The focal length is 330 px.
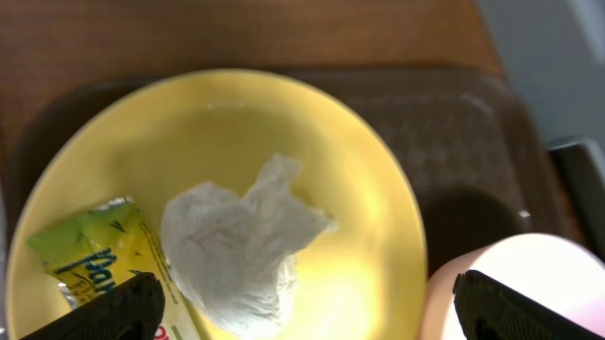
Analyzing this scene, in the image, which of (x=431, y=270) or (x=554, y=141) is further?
(x=554, y=141)

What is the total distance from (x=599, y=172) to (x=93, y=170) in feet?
0.961

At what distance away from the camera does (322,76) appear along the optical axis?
0.689 feet

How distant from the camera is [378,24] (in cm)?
23.5

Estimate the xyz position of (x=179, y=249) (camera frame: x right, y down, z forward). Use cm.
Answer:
(-5.2, 3.3, 13.8)

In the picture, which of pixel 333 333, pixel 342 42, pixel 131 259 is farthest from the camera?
pixel 342 42

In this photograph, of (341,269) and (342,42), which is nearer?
(341,269)

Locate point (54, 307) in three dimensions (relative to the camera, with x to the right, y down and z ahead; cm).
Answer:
(-10.6, 5.9, 14.0)

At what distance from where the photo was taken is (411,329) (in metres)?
0.164

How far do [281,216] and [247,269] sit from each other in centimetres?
2.6

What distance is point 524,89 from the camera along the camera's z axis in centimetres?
24.2

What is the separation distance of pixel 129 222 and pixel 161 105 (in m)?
0.059

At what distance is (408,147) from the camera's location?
0.700ft

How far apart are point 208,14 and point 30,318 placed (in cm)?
18.1

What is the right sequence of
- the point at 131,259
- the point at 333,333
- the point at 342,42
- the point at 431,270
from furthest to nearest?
1. the point at 342,42
2. the point at 431,270
3. the point at 333,333
4. the point at 131,259

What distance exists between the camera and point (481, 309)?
0.269 feet

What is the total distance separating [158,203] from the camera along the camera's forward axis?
16.5cm

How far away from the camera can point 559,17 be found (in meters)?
0.212

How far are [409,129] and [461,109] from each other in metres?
0.047

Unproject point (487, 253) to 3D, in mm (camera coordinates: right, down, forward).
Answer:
(88, 39, 153)

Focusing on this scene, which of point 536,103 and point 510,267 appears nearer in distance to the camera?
point 510,267

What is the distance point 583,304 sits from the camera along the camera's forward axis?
0.574 ft

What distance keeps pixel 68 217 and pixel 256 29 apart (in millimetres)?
148
